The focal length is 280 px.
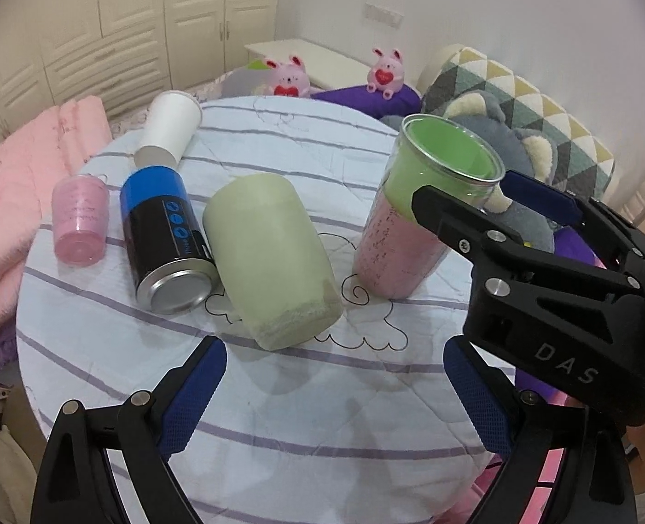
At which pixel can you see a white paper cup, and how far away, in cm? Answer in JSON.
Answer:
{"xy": [169, 129], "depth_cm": 24.7}

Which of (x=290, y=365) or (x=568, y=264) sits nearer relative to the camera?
(x=568, y=264)

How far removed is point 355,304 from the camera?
222 mm

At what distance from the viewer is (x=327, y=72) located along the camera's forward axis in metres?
1.065

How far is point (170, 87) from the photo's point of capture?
1.406m

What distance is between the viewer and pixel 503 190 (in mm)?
152

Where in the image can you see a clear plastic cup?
(398, 246)

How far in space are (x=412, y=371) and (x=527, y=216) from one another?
625 millimetres

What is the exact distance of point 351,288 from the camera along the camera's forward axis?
23.0cm

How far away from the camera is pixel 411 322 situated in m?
0.218

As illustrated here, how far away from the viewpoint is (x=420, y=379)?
0.192 meters

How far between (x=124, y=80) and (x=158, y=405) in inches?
76.71

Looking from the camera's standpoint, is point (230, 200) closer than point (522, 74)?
Yes

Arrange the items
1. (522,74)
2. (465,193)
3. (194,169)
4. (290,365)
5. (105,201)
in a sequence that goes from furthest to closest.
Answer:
(522,74) > (194,169) > (105,201) > (290,365) > (465,193)

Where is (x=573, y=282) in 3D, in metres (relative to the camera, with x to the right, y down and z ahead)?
(0.077, 0.007, 0.062)

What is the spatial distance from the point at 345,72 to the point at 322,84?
0.214 m

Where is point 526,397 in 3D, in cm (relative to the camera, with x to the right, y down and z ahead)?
(6.2, 4.2, 6.3)

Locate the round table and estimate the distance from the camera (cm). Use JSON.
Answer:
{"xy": [293, 417], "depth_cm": 17.0}

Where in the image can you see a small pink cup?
[79, 219]

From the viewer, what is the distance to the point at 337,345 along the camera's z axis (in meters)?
0.202

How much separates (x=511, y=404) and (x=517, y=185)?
13.6 centimetres

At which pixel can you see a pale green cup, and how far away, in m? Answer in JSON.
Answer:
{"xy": [270, 260], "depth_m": 0.164}
